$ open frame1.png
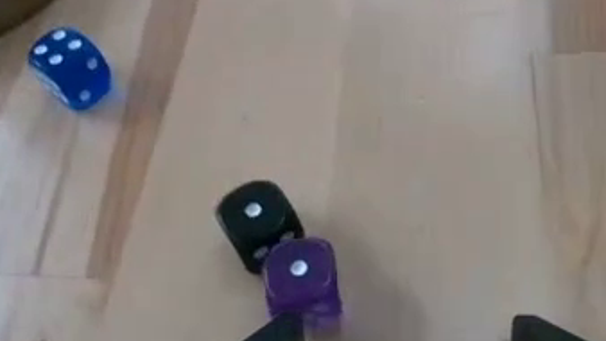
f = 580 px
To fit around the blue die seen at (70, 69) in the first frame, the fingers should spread 1.4 cm.
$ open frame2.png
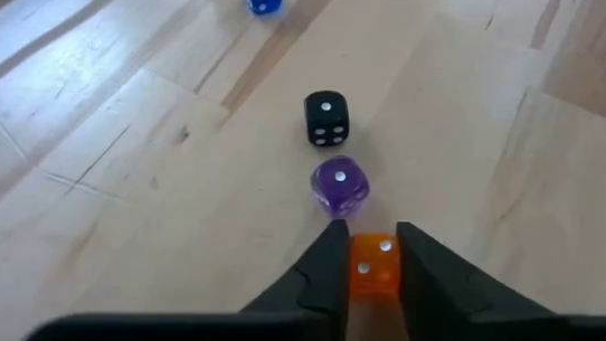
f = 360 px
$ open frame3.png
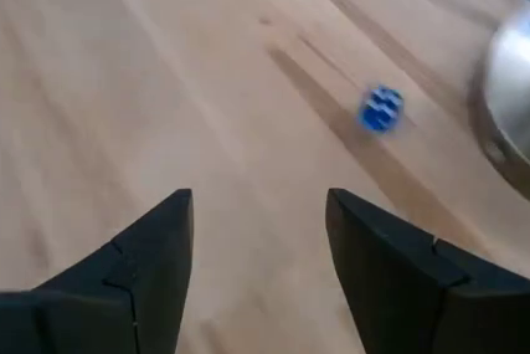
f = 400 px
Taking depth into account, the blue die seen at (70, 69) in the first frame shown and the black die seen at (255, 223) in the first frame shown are 6.6 cm apart.
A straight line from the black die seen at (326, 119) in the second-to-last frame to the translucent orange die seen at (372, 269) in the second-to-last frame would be 4.6 cm long.
